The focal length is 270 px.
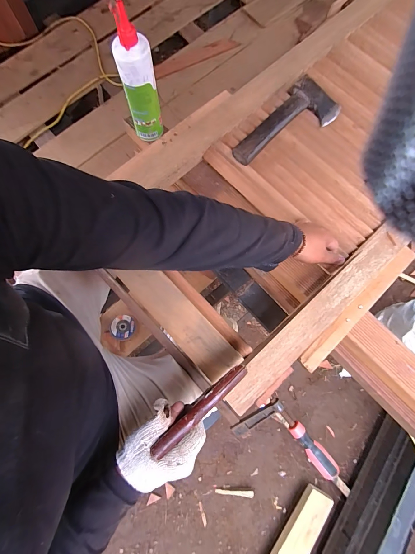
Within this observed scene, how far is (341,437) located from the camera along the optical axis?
58.43 inches

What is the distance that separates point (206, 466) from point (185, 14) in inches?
91.36

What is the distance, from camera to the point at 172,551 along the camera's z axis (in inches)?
51.17

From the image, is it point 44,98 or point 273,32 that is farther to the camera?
point 273,32

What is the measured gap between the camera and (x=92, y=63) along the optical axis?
1.33 m

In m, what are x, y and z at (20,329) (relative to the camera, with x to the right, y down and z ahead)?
(-0.157, 0.046, 0.217)

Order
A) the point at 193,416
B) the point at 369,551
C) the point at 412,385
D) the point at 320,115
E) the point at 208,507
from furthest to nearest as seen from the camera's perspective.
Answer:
the point at 208,507
the point at 369,551
the point at 320,115
the point at 412,385
the point at 193,416

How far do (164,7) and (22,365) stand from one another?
6.024ft

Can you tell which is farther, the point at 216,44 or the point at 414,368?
the point at 216,44

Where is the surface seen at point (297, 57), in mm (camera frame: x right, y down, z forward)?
(209, -507, 665)

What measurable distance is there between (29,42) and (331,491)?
2.70 m

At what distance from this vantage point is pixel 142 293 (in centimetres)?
49.7

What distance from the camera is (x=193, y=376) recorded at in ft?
1.66

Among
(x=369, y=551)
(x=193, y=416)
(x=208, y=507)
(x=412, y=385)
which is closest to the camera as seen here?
(x=193, y=416)

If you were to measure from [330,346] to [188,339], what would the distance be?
0.27m

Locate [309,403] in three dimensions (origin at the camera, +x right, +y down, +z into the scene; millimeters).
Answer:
(592, 751, 1523)

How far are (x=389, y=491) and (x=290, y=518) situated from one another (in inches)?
19.63

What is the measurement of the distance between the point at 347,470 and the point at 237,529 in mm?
670

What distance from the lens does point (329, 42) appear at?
0.69 m

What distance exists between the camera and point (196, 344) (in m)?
0.47

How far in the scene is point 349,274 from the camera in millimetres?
517

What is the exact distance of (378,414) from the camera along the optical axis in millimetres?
1493

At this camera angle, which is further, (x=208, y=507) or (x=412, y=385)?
(x=208, y=507)
